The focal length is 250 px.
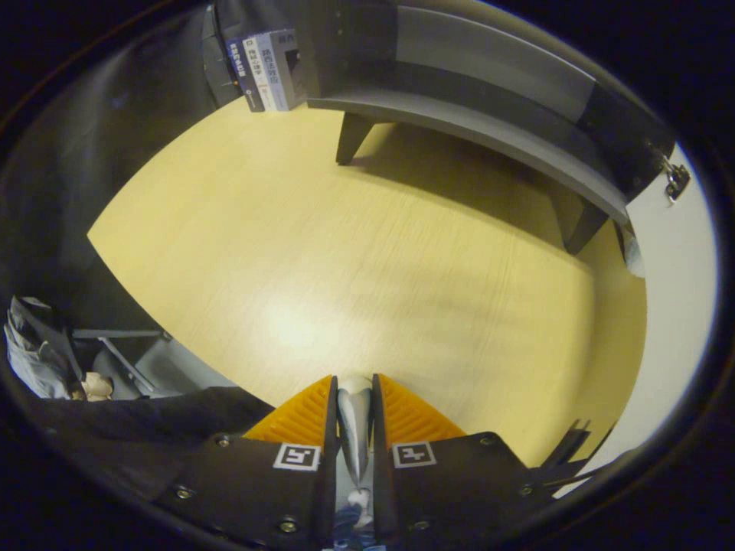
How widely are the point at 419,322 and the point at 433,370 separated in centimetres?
5.2

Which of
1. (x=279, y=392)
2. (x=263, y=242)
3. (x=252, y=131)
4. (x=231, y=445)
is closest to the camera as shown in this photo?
(x=231, y=445)

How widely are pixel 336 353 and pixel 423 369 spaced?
0.256 ft

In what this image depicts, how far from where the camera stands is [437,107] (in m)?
0.167

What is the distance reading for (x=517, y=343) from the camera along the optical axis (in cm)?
20.8

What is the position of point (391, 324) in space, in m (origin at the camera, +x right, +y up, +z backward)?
(0.022, -0.050, -0.217)

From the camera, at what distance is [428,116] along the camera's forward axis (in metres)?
0.156

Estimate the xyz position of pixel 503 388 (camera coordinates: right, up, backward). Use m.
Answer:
(0.131, -0.121, -0.191)

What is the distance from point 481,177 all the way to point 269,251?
28.2 centimetres

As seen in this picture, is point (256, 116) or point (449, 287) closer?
point (449, 287)

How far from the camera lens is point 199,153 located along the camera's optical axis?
1.039 feet

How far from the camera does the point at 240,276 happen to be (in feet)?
0.770

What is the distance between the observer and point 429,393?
0.628ft

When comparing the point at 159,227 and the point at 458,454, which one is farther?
the point at 159,227

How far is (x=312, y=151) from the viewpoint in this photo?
0.988ft

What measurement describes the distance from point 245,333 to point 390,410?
0.556 ft

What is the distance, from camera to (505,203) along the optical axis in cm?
27.2

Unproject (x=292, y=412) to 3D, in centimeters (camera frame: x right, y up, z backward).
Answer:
(-3.4, -7.3, -9.6)

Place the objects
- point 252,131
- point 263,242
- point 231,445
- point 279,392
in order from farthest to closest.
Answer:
point 252,131
point 263,242
point 279,392
point 231,445

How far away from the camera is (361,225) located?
0.838ft

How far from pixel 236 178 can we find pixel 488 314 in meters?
0.359

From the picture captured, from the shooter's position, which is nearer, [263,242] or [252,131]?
[263,242]

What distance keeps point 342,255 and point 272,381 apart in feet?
0.499
